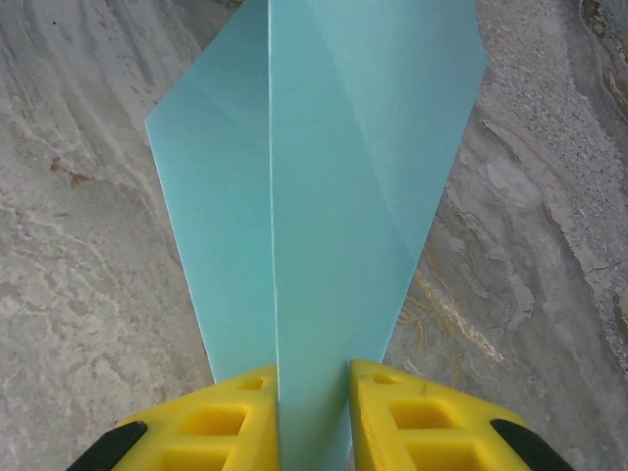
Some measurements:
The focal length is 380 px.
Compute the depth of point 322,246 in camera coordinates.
8cm.
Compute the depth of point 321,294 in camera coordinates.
8cm.
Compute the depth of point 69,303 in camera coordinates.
10cm.
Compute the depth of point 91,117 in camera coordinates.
12cm.
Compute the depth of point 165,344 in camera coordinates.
10cm.
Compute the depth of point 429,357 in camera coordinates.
12cm.
